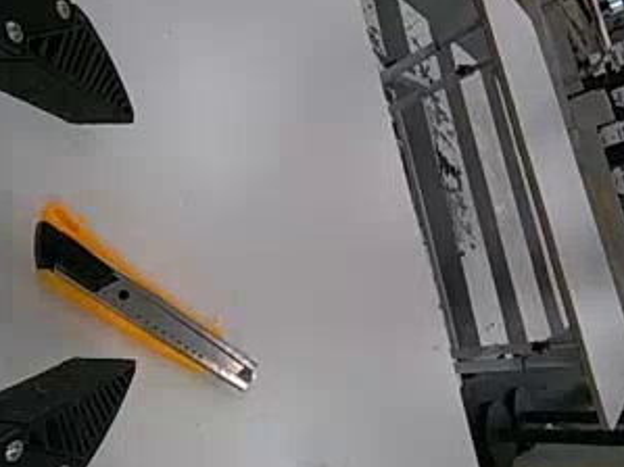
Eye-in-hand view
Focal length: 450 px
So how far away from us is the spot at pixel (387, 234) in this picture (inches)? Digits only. 19.0
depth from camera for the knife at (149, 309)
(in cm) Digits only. 24.3
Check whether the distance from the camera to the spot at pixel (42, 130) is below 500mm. Yes
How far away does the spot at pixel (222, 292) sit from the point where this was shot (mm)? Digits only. 303
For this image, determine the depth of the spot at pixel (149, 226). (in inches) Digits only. 10.8
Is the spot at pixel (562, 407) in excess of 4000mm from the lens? No
